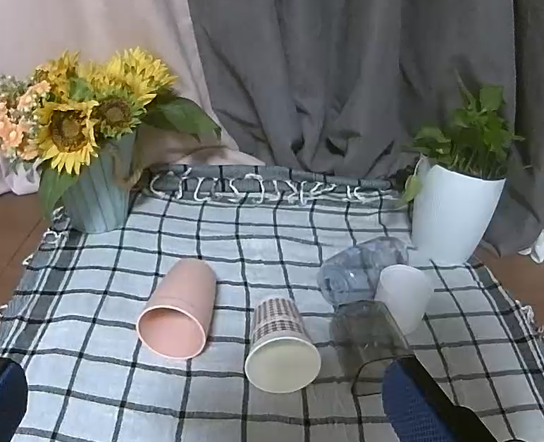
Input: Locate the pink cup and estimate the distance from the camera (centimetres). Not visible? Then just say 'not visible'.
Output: (178,309), 41.2 centimetres
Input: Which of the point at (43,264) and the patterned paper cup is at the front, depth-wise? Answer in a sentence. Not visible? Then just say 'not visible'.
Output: Between the patterned paper cup and the point at (43,264), the nearer to the camera turns out to be the patterned paper cup.
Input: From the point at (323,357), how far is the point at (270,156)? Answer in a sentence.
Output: The point at (323,357) and the point at (270,156) are 42.4 centimetres apart.
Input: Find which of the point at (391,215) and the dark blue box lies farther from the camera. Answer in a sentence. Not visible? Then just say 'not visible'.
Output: not visible
